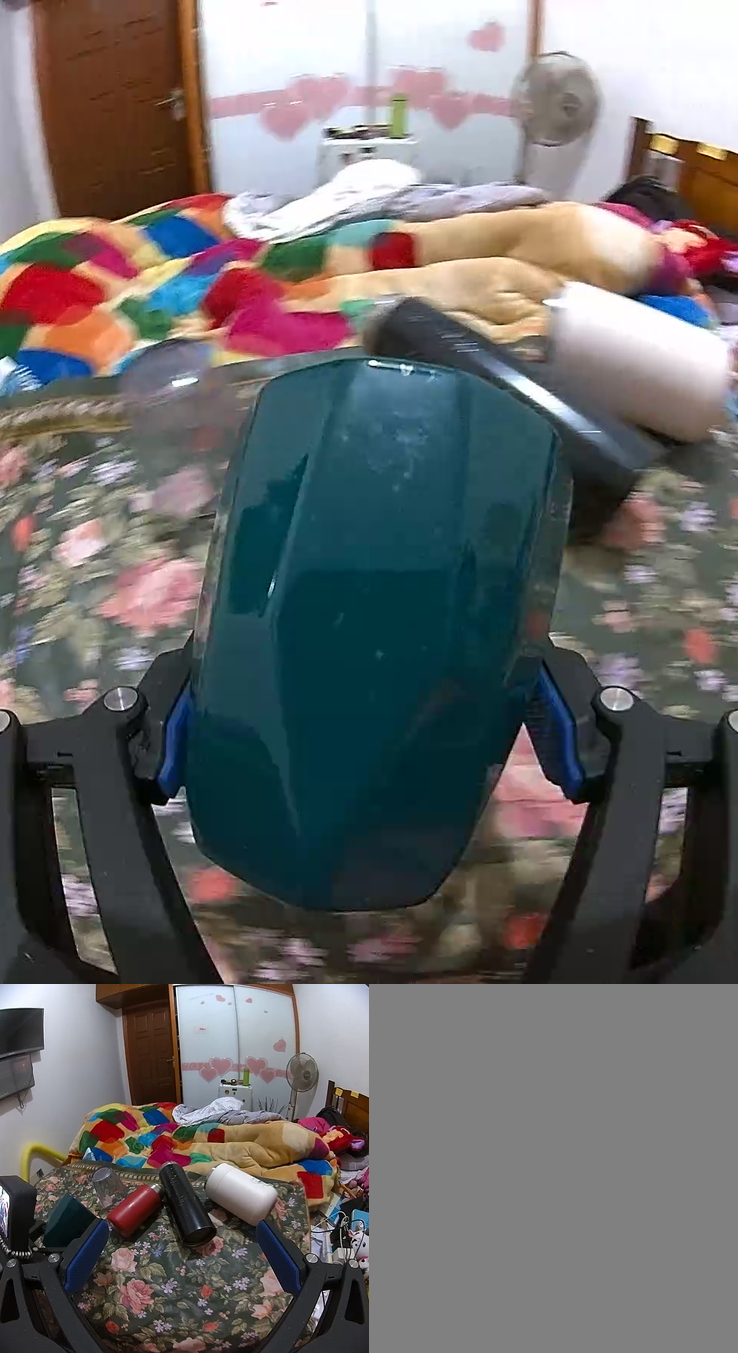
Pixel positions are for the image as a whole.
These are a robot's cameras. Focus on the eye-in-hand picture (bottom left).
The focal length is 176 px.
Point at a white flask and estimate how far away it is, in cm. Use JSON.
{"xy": [240, 1197], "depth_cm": 30.0}
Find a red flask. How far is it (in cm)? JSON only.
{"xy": [133, 1210], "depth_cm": 31.4}
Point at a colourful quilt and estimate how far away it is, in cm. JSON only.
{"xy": [186, 1137], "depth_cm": 81.8}
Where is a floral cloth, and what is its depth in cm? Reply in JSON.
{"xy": [175, 1282], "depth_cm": 24.5}
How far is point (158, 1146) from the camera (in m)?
0.71
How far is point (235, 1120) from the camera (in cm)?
79.0
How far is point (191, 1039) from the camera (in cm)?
161.9
